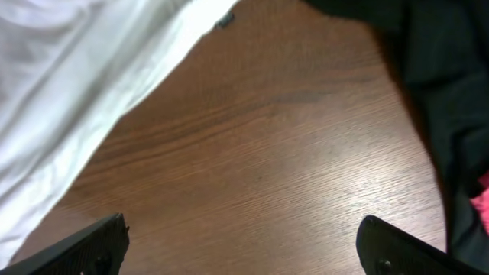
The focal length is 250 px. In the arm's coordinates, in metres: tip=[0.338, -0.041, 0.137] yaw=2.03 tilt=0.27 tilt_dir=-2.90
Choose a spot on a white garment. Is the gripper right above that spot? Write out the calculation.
White garment: pixel (92, 50)
Going straight down, the gripper lands at: (233, 148)
Error right in the picture ≈ -0.123 m
Error up in the picture ≈ 0.088 m
Picture right, in the arm's axes = (cos(yaw), sin(yaw)) = (cos(2.03), sin(2.03)) = (-0.443, 0.896)
Picture up, in the arm's axes = (-sin(yaw), cos(yaw)) = (-0.896, -0.443)
Move = error right × picture right + error up × picture up = -0.123 × (-0.443, 0.896) + 0.088 × (-0.896, -0.443) = (-0.024, -0.149) m
Target = tip + move = (0.338, -0.041) + (-0.024, -0.149) = (0.314, -0.190) m
Length of the move = √((-0.024)² + (-0.149)²) = 0.151 m
Lined up (within 0.02 m)? 0.151 ≥ 0.02, so no
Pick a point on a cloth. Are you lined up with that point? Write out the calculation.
Cloth: pixel (433, 30)
Going straight down, the gripper lands at: (233, 148)
Error right in the picture ≈ 0.167 m
Error up in the picture ≈ 0.105 m
Picture right, in the arm's axes = (cos(yaw), sin(yaw)) = (cos(2.03), sin(2.03)) = (-0.443, 0.896)
Picture up, in the arm's axes = (-sin(yaw), cos(yaw)) = (-0.896, -0.443)
Move = error right × picture right + error up × picture up = 0.167 × (-0.443, 0.896) + 0.105 × (-0.896, -0.443) = (-0.168, 0.103) m
Target = tip + move = (0.338, -0.041) + (-0.168, 0.103) = (0.170, 0.062) m
Length of the move = √((-0.168)² + 0.103²) = 0.197 m
Lined up (within 0.02 m)? 0.197 ≥ 0.02, so no
